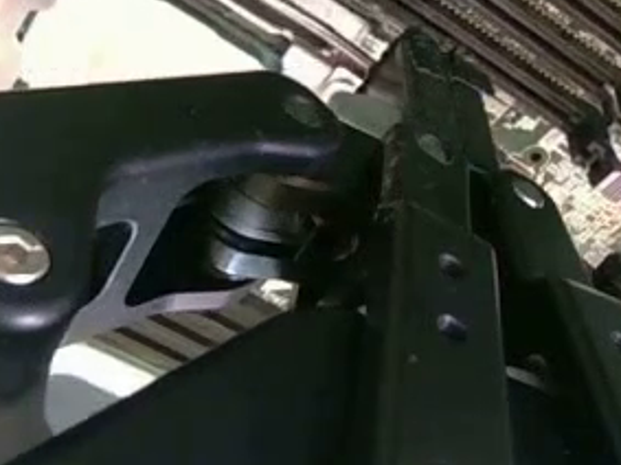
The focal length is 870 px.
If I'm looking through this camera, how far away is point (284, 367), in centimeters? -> 7.9 centimeters
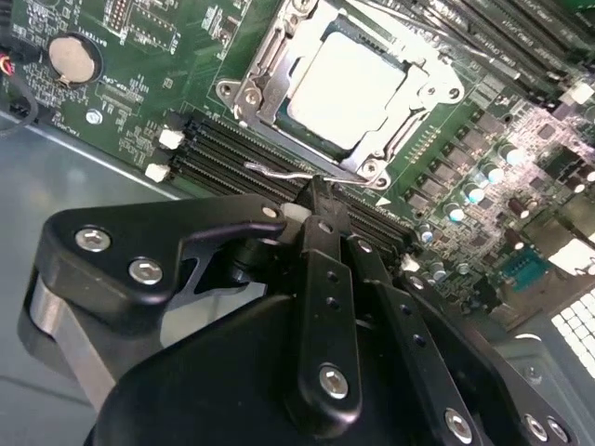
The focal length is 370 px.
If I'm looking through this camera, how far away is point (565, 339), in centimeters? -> 19.2 centimeters
